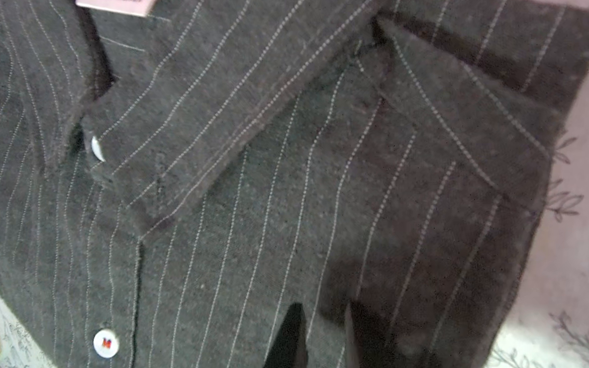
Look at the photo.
### Guess how far the spot at pixel <437, 109> is from the lens.
~0.081 meters

### Report the depth value at the spot at pixel <392, 43>.
~0.084 meters

### Estimate depth: the spot at pixel <287, 207>.
~0.109 meters

